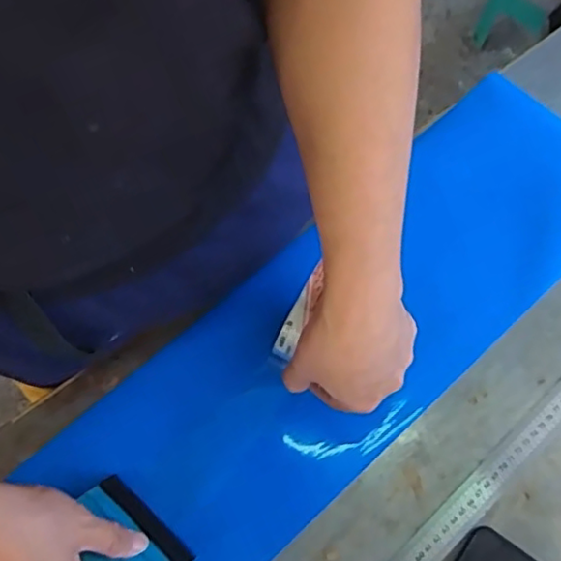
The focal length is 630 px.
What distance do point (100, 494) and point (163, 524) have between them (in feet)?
0.185

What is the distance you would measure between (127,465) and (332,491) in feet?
0.563

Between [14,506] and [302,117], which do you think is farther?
[14,506]

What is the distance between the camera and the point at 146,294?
48.9 centimetres

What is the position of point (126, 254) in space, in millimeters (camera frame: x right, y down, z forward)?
(-102, -17, 430)

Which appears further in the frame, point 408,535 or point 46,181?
point 408,535

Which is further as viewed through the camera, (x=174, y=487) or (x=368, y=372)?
(x=174, y=487)

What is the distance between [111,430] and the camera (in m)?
0.546

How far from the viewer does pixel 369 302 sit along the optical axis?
15.14 inches

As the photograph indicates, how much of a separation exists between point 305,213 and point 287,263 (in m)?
0.050

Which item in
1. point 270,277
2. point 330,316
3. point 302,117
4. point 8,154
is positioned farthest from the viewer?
point 270,277

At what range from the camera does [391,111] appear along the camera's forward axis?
1.107ft

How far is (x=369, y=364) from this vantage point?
41.9cm

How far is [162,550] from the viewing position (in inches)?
19.55

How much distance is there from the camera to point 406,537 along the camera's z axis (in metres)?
0.495

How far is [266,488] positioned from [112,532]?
4.91 inches

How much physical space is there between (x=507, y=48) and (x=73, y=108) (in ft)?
4.987

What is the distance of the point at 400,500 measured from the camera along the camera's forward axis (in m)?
0.508

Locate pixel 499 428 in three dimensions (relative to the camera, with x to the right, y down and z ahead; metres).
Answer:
(0.187, 0.126, 0.524)

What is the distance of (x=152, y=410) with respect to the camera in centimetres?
55.2

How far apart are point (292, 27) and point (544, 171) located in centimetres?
38.9

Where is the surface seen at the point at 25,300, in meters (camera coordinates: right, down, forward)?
(-0.164, 0.013, 0.425)

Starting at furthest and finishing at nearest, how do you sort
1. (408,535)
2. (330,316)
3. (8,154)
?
(408,535)
(330,316)
(8,154)
